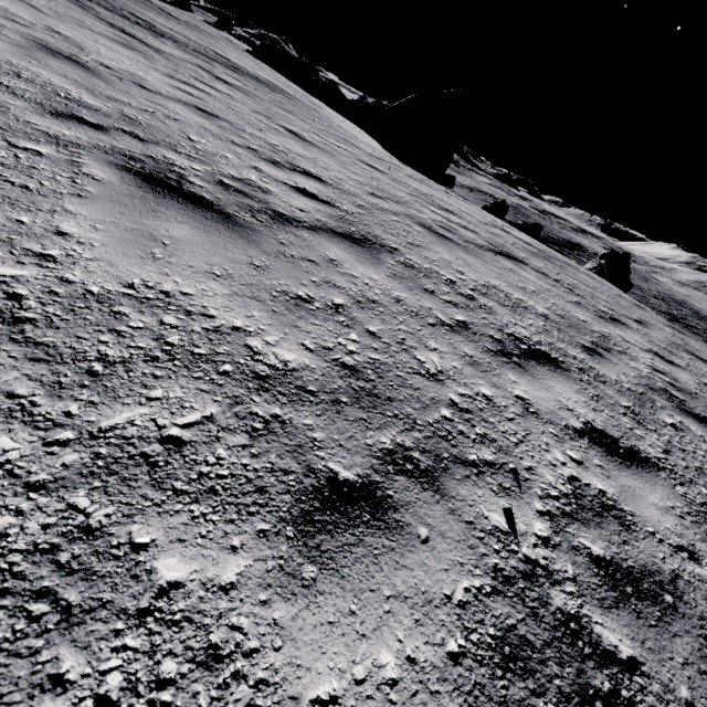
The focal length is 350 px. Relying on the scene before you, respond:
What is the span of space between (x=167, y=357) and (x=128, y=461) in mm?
524

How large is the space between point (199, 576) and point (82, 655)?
0.89 ft

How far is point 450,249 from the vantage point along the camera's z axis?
5.31 metres

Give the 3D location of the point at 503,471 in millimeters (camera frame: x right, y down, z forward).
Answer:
(800, 629, 1890)

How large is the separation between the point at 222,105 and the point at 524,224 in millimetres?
12896

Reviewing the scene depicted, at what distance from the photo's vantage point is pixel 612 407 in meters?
3.17

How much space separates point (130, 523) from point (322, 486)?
626 mm

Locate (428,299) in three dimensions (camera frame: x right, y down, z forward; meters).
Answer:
(0.71, -0.51, 3.36)

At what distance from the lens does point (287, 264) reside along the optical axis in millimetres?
2736

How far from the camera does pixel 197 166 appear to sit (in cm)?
362

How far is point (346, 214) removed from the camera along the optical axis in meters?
4.46

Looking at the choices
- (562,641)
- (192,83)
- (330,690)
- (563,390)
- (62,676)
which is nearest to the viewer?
(62,676)

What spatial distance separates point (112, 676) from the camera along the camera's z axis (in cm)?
78

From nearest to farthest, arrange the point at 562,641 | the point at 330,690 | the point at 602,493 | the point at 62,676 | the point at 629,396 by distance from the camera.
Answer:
the point at 62,676 → the point at 330,690 → the point at 562,641 → the point at 602,493 → the point at 629,396

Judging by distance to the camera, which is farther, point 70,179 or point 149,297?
point 70,179

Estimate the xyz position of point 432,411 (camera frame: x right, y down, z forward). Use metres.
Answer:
(0.46, 0.33, 2.04)

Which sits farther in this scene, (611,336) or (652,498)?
(611,336)

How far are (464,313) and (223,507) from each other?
9.57 feet

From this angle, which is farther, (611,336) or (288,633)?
(611,336)

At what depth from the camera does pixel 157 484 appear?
3.70 ft

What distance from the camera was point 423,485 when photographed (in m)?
1.58

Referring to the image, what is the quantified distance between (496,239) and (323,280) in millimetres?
6447

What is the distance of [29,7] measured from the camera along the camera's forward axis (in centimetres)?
648
